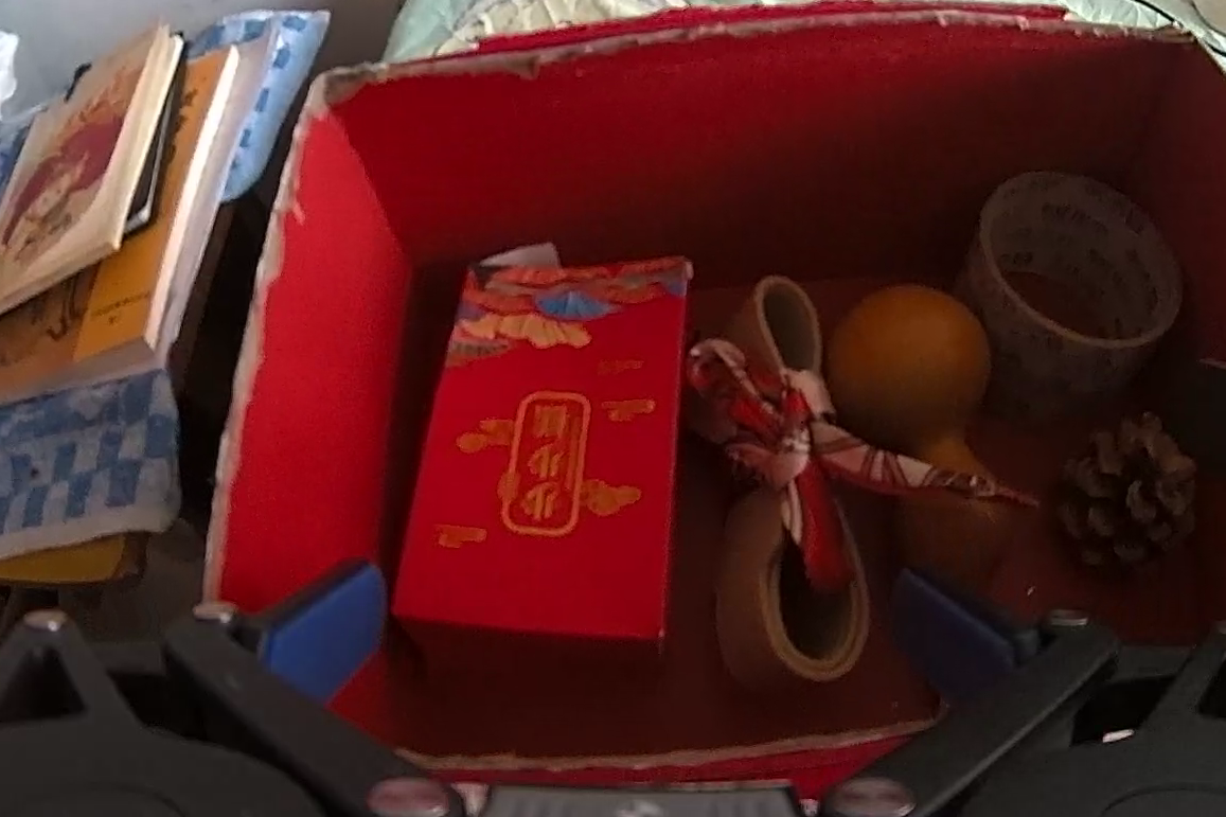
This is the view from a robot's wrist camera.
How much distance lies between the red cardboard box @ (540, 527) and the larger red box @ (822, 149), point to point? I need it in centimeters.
Roughly 15.5 cm.
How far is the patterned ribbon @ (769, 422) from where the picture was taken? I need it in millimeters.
About 232 mm from the camera.
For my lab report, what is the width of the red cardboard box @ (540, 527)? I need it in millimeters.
Approximately 80 mm.
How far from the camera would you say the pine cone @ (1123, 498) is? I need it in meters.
0.227 m.
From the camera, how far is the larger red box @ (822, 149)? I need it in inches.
Its depth is about 10.1 in.
